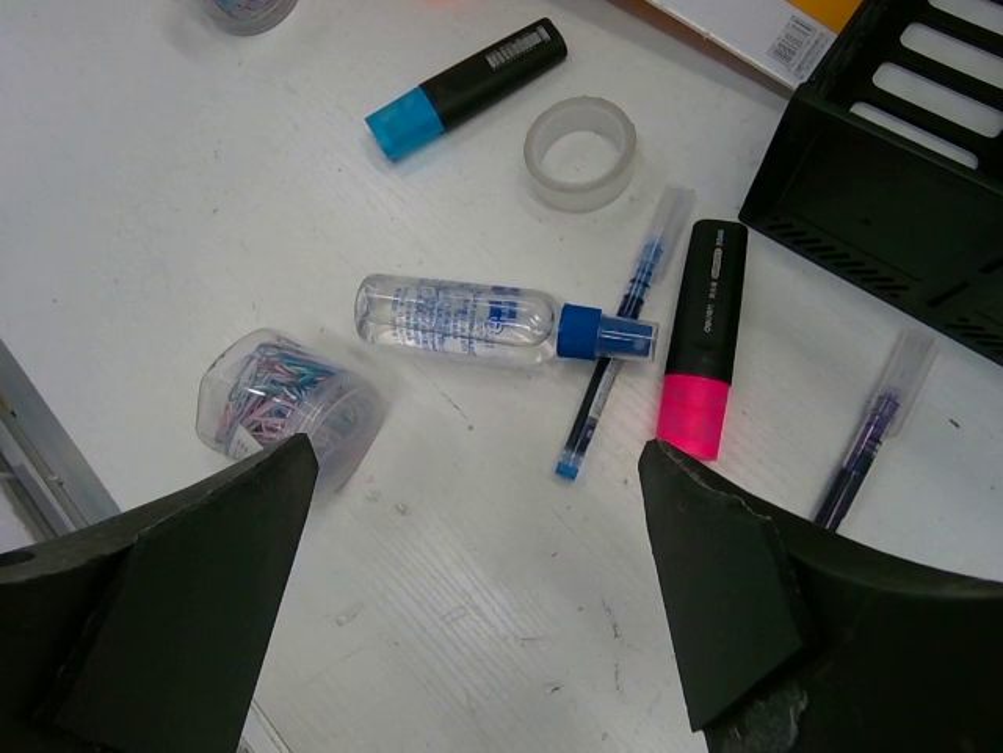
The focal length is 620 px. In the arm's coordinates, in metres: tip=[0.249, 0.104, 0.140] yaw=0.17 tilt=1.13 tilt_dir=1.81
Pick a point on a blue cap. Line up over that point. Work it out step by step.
Blue cap: at (580, 333)
Going straight down, the gripper lands at: (530, 490)
Offset right in the picture ~ 0.024 m
Offset up in the picture ~ 0.062 m
Picture right, in the arm's axes = (cos(yaw), sin(yaw)) = (cos(0.17), sin(0.17)) = (0.986, 0.169)
Picture up, in the arm's axes = (-sin(yaw), cos(yaw)) = (-0.169, 0.986)
Move = offset right * picture right + offset up * picture up = 0.024 * (0.986, 0.169) + 0.062 * (-0.169, 0.986) = (0.013, 0.065) m
Goal = tip + move = (0.249, 0.104) + (0.013, 0.065) = (0.262, 0.169) m
Length of the move = sqrt(0.013**2 + 0.065**2) = 0.066 m
Lined up before moving (within 0.02 m)? 0.066 >= 0.02, so no
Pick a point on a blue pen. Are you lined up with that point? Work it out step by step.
Blue pen: at (593, 405)
Going straight down, the gripper lands at: (530, 490)
Offset right in the picture ~ 0.029 m
Offset up in the picture ~ 0.037 m
Picture right, in the arm's axes = (cos(yaw), sin(yaw)) = (cos(0.17), sin(0.17)) = (0.986, 0.169)
Picture up, in the arm's axes = (-sin(yaw), cos(yaw)) = (-0.169, 0.986)
Move = offset right * picture right + offset up * picture up = 0.029 * (0.986, 0.169) + 0.037 * (-0.169, 0.986) = (0.022, 0.041) m
Goal = tip + move = (0.249, 0.104) + (0.022, 0.041) = (0.271, 0.145) m
Length of the move = sqrt(0.022**2 + 0.041**2) = 0.047 m
Lined up (within 0.02 m)? 0.047 >= 0.02, so no
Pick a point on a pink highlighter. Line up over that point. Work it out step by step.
Pink highlighter: at (704, 338)
Going straight down, the gripper lands at: (530, 490)
Offset right in the picture ~ 0.074 m
Offset up in the picture ~ 0.061 m
Picture right, in the arm's axes = (cos(yaw), sin(yaw)) = (cos(0.17), sin(0.17)) = (0.986, 0.169)
Picture up, in the arm's axes = (-sin(yaw), cos(yaw)) = (-0.169, 0.986)
Move = offset right * picture right + offset up * picture up = 0.074 * (0.986, 0.169) + 0.061 * (-0.169, 0.986) = (0.063, 0.073) m
Goal = tip + move = (0.249, 0.104) + (0.063, 0.073) = (0.312, 0.177) m
Length of the move = sqrt(0.063**2 + 0.073**2) = 0.096 m
Lined up before moving (within 0.02 m)? 0.096 >= 0.02, so no
